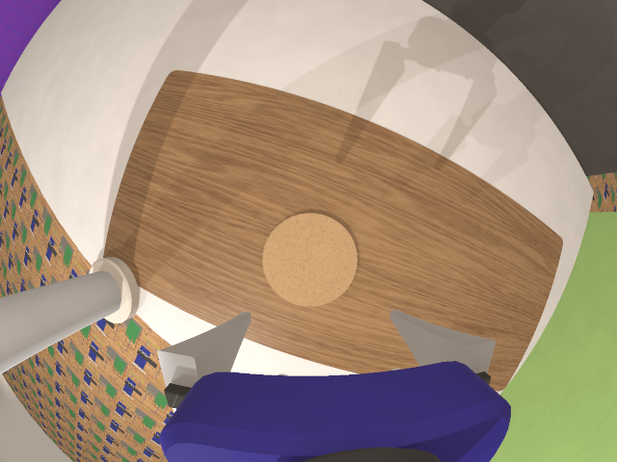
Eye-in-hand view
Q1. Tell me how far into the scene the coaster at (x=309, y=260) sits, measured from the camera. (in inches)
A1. 10.2 inches.

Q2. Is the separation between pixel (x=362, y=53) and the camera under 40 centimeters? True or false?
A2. True.

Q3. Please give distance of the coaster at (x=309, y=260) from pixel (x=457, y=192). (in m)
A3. 0.196 meters.

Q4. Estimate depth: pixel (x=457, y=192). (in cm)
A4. 26.1 centimeters.

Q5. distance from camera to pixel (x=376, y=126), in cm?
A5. 25.8 centimeters.

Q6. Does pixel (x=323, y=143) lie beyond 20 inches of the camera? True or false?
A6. False.

